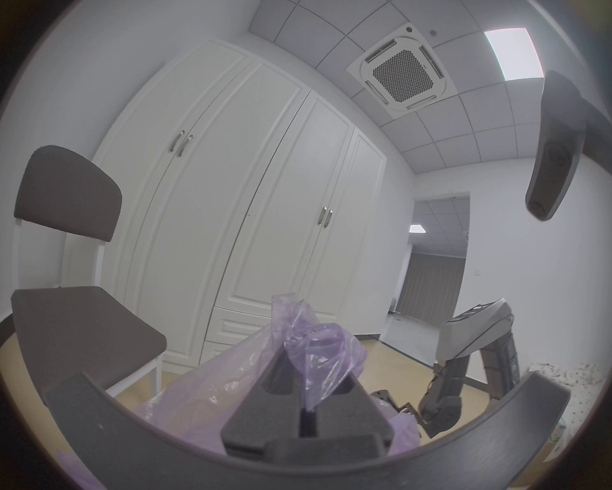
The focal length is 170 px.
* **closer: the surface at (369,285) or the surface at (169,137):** the surface at (169,137)
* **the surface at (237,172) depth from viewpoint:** 2.2 feet
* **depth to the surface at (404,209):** 7.5 feet
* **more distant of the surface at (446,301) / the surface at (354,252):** the surface at (446,301)
